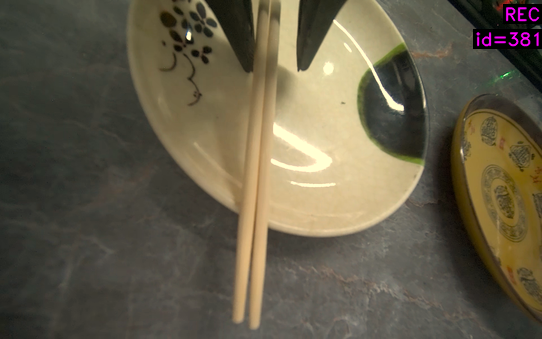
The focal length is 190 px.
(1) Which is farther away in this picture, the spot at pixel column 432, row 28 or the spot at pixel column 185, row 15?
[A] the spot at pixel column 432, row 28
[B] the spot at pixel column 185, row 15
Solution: A
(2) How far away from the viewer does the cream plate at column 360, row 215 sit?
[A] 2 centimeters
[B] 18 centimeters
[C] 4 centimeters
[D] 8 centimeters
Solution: D
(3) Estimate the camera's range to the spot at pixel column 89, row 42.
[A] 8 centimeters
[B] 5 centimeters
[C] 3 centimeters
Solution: A
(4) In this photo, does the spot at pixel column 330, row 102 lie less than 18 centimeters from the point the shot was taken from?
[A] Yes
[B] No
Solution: A
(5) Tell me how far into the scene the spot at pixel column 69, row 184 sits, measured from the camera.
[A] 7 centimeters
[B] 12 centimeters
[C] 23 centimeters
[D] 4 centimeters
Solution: A
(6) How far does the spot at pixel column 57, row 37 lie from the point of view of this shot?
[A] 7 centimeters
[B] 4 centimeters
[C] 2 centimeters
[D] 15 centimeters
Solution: A
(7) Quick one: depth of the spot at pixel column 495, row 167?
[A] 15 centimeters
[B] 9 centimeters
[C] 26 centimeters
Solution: A
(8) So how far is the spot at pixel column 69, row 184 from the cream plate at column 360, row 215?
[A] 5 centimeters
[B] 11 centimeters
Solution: B
